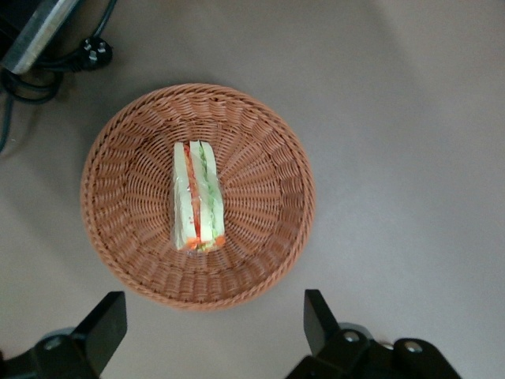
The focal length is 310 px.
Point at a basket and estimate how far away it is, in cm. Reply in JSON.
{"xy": [260, 260], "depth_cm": 43.2}
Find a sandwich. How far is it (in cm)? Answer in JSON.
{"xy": [197, 197], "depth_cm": 34.3}
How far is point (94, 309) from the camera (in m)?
0.125
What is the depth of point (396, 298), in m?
0.479
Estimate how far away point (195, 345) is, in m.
0.478
